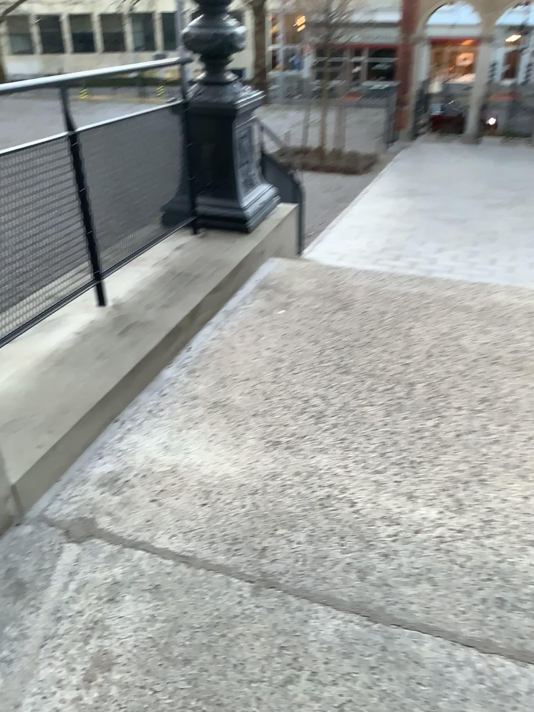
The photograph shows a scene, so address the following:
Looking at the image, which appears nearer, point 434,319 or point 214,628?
point 214,628

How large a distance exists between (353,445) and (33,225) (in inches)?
59.6

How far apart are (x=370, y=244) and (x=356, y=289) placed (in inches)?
33.3

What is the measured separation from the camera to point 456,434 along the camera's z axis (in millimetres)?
2232

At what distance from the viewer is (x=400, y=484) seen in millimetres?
1996

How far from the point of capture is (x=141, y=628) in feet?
5.04

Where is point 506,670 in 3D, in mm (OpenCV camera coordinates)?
(582, 780, 1426)

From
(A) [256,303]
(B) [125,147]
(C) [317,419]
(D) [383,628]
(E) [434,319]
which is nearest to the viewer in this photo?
(D) [383,628]

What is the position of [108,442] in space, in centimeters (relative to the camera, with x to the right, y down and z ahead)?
(-59, 35, 220)

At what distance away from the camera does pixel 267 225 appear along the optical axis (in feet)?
12.9

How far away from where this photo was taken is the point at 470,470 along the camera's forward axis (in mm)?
2051

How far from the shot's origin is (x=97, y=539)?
5.89 feet

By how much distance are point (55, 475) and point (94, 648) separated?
0.67 metres

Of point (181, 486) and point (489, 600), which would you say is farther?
point (181, 486)

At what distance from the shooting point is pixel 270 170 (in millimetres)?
4855

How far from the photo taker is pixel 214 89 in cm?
356

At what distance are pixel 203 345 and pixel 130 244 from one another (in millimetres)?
713

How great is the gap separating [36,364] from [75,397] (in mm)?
329

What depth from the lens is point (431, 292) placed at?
3.40 metres

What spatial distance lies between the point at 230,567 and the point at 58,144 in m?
1.81

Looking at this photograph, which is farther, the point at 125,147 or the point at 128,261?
the point at 128,261

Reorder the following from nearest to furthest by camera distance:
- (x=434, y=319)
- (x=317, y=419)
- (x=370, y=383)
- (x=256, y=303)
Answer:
(x=317, y=419) → (x=370, y=383) → (x=434, y=319) → (x=256, y=303)

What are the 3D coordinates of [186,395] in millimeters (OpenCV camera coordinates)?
(-335, 197, 2480)
